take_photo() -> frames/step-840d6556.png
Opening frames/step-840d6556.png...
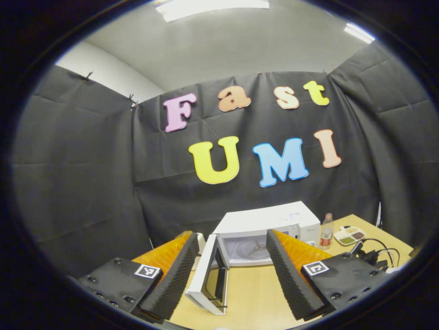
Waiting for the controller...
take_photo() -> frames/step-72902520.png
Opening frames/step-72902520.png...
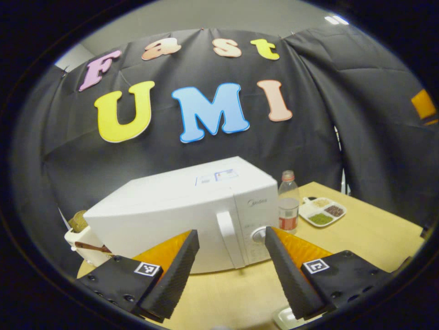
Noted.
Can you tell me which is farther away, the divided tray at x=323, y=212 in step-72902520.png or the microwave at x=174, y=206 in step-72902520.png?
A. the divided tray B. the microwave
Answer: A
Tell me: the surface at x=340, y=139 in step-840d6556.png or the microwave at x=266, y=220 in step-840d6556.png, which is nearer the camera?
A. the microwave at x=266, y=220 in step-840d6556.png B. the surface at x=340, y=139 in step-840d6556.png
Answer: A
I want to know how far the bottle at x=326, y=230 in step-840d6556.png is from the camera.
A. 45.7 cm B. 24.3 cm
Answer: A
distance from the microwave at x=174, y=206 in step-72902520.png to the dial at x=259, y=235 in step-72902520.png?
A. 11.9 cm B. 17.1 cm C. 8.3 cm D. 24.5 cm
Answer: B
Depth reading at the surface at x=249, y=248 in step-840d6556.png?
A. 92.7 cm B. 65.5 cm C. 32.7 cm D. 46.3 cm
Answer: B
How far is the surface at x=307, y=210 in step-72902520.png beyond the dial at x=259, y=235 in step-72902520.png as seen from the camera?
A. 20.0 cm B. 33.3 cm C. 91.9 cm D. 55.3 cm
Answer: A
